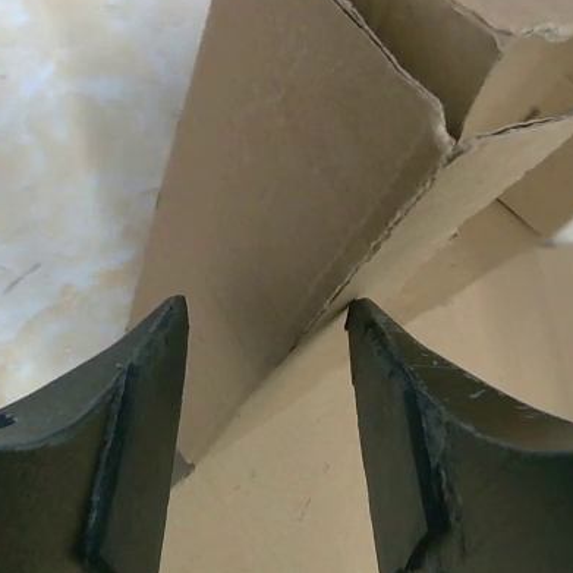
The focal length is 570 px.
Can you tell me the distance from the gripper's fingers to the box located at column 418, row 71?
7.7 centimetres.
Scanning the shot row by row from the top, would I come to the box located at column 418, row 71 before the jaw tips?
Yes.
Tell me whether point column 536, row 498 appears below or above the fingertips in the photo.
Below.
